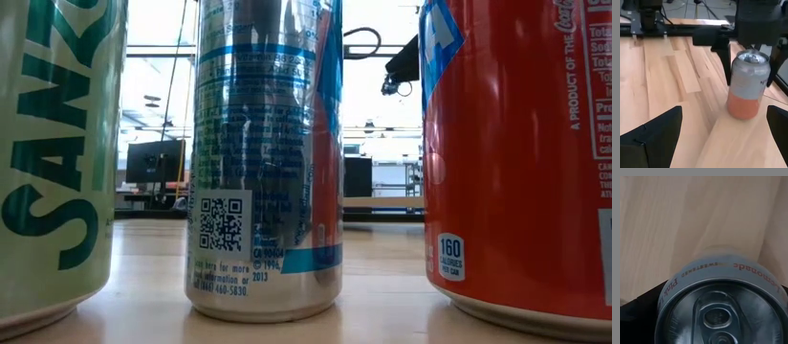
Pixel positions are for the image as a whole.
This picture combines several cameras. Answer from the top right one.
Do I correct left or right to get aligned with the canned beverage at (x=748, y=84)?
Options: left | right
right
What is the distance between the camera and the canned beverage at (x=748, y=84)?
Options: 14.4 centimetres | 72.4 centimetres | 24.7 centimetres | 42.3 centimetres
24.7 centimetres
